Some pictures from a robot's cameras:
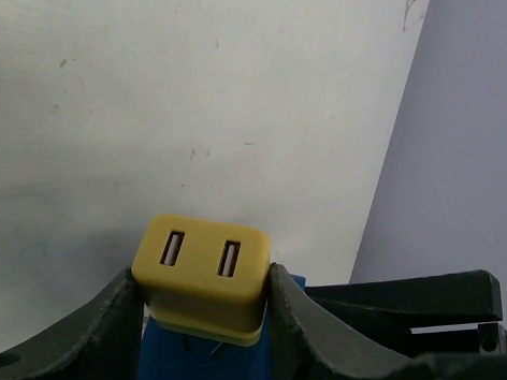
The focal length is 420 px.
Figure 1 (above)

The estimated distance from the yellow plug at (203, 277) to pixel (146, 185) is 11.9 centimetres.
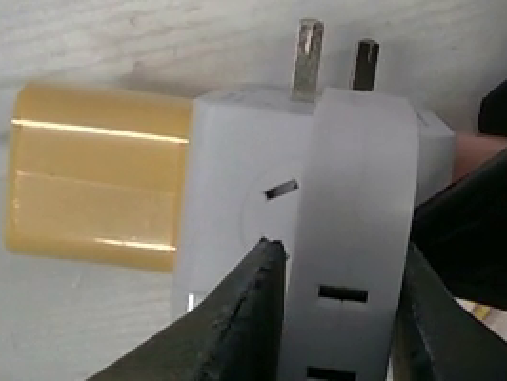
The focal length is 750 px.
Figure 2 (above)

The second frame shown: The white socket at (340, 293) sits 11.6 centimetres from the camera.
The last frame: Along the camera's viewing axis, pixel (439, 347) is 9.1 centimetres out.
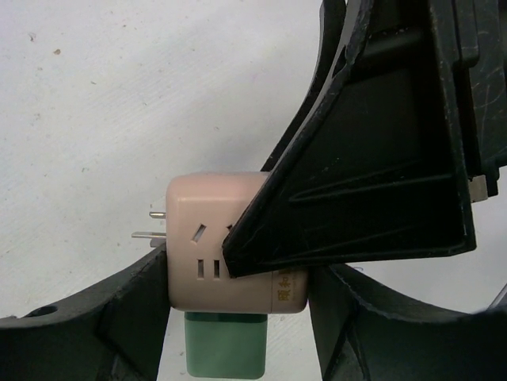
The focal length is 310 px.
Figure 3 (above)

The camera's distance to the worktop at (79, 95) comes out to 29.8 centimetres.
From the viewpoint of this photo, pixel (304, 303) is 12.5 centimetres away.
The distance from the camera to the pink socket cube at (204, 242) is 12.0 centimetres.
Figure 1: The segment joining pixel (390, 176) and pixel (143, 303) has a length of 63.0 centimetres.
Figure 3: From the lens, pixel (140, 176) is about 29.2 centimetres away.
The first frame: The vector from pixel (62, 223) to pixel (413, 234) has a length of 61.9 centimetres.
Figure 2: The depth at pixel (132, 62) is 22.3 centimetres.
